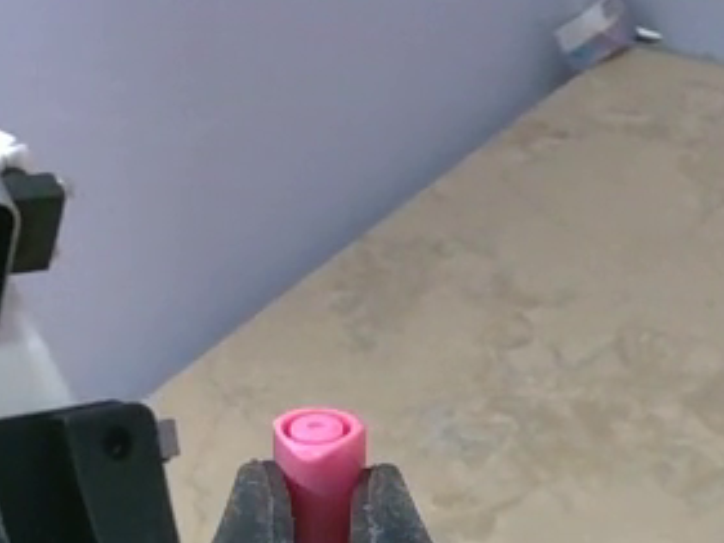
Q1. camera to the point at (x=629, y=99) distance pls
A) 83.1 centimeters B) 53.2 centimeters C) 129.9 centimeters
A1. A

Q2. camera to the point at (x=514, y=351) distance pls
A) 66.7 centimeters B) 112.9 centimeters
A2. A

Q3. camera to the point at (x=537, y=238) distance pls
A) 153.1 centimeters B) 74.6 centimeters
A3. B

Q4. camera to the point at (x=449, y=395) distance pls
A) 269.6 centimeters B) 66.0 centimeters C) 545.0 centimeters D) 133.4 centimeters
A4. B

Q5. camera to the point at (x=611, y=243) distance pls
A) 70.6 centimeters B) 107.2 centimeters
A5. A

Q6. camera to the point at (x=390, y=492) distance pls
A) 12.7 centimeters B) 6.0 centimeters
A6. A

